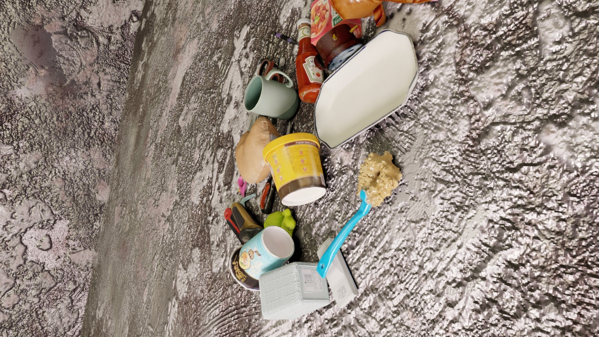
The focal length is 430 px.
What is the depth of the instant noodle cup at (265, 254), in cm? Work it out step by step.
Opposite edges: (285, 230), (235, 280)
Actual span across the view ≈ 15.0 cm
Span in pixels = √((285 − 235)² + (280 − 230)²) = 71 px
Distance = focal length × actual span ÷ span in pixels = 430 × 15.0 ÷ 71 = 90.8 cm
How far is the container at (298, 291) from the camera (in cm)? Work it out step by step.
Opposite edges: (259, 291), (328, 291)
Actual span across the view ≈ 13.3 cm
Span in pixels = 328 − 259 = 69 px
Distance = focal length × actual span ÷ span in pixels = 430 × 13.3 ÷ 69 = 82.9 cm
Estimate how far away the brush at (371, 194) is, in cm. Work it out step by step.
Opposite edges: (397, 166), (316, 270)
Actual span across the view ≈ 22.9 cm
Span in pixels = √((397 − 316)² + (270 − 166)²) = 132 px
Distance = focal length × actual span ÷ span in pixels = 430 × 22.9 ÷ 132 = 74.6 cm
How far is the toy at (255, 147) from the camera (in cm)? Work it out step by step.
Opposite edges: (265, 116), (247, 182)
Actual span across the view ≈ 16.5 cm
Span in pixels = √((265 − 247)² + (182 − 116)²) = 68 px
Distance = focal length × actual span ÷ span in pixels = 430 × 16.5 ÷ 68 = 104.3 cm
